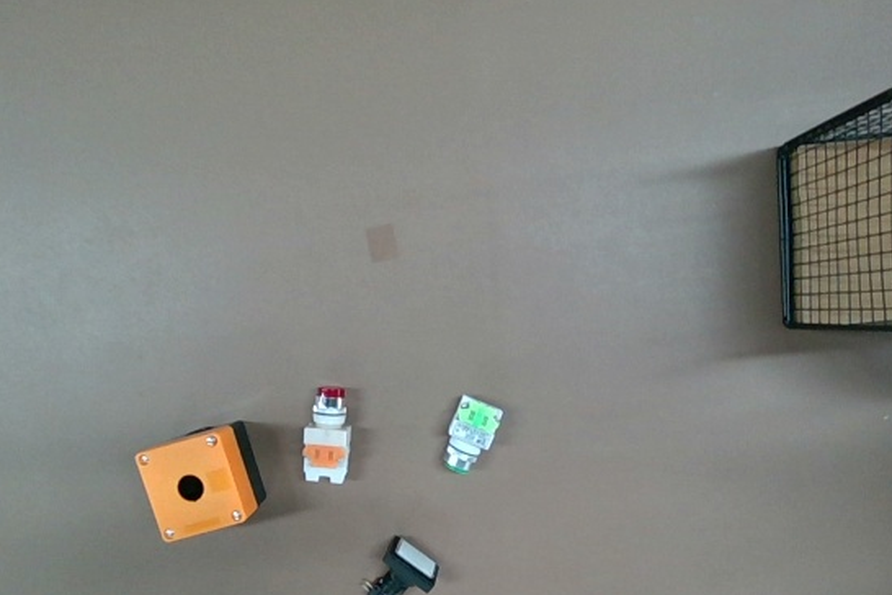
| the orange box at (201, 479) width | 3.5in. |
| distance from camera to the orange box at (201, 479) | 19.9in. |
